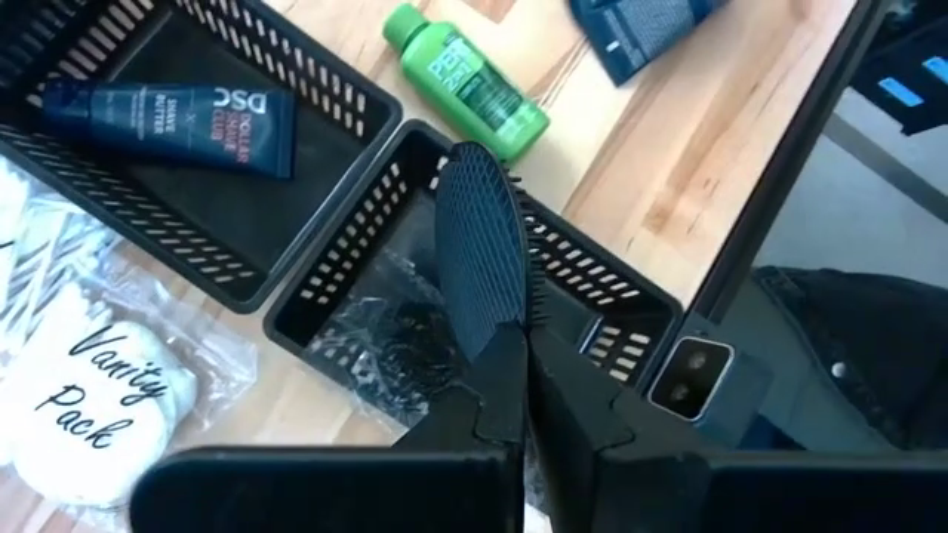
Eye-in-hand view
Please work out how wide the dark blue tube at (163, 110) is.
Somewhere near 3.4 centimeters.
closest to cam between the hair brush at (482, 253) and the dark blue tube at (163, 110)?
The hair brush is nearer the lens.
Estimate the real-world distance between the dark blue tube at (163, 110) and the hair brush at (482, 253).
Around 19.0 centimeters, point to point.
